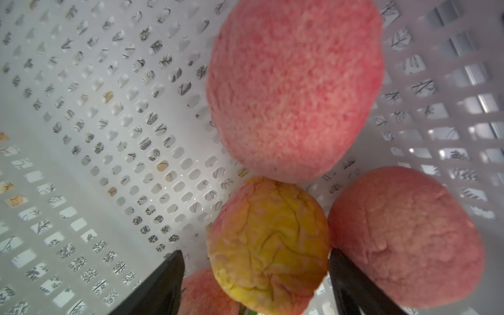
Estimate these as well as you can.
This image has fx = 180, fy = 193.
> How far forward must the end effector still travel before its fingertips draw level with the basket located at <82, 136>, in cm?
6.3 centimeters.
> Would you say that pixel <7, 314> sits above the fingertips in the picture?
No.
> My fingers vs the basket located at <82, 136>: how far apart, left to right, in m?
Left 0.132 meters.
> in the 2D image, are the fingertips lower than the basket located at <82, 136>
Yes.
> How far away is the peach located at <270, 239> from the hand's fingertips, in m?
0.022 meters.
